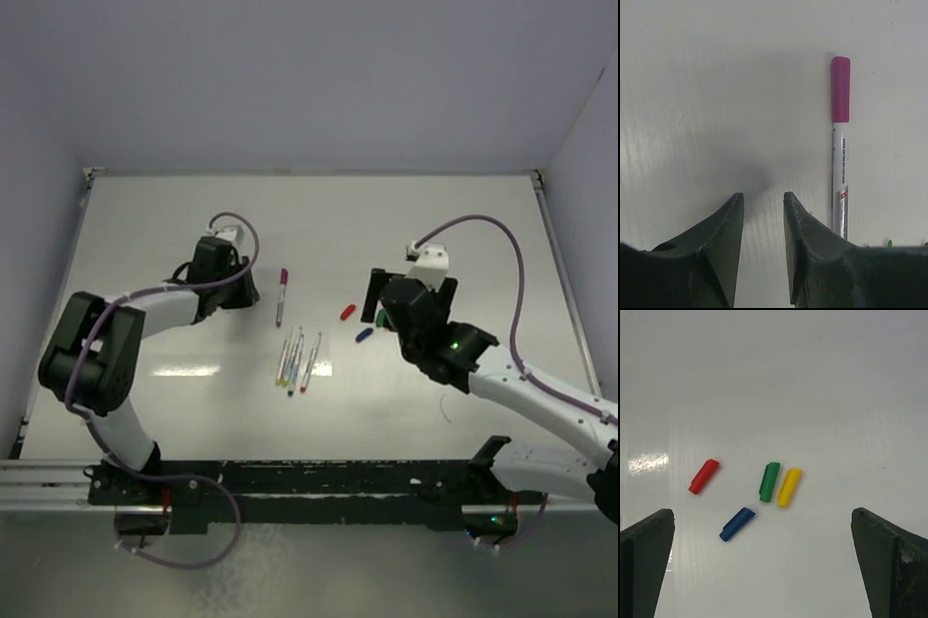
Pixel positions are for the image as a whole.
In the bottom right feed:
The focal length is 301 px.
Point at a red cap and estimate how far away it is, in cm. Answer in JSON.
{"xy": [703, 476], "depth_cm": 31.2}
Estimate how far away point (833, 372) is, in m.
0.33
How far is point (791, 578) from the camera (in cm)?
29.2
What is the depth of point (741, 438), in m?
0.32
